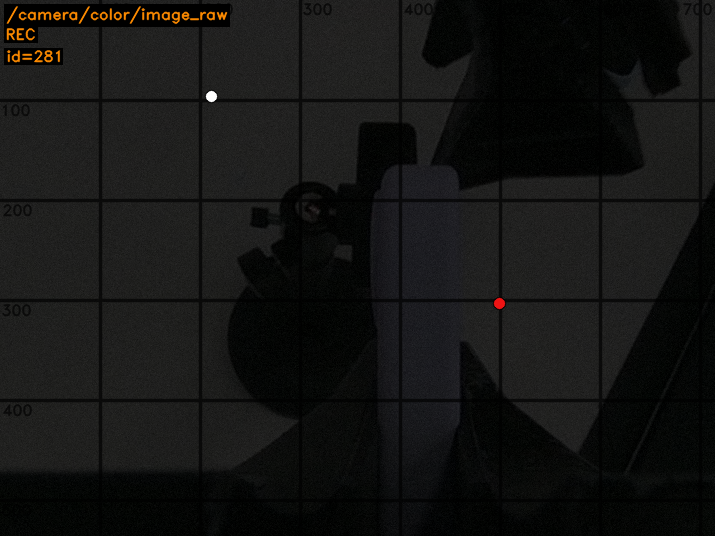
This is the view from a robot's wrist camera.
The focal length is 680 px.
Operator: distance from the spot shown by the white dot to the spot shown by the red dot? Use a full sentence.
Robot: The 3D distance between the spot shown by the white dot and the spot shown by the red dot comes to 0.267 m.
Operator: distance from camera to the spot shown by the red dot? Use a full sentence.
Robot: From the viewpoint of this photo, the spot shown by the red dot is 0.465 m away.
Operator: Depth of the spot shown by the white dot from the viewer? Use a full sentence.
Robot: The camera sees the spot shown by the white dot at a depth of 0.525 m.
